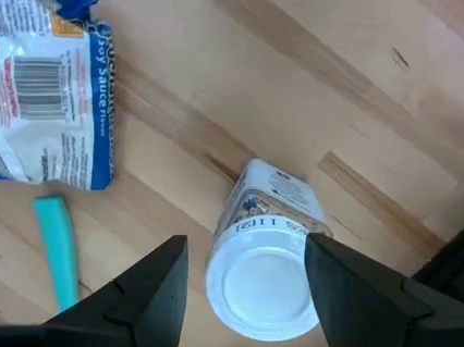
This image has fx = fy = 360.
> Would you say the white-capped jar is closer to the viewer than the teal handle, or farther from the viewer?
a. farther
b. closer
b
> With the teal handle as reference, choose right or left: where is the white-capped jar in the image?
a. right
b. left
a
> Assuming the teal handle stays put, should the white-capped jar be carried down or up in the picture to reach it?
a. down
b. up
b
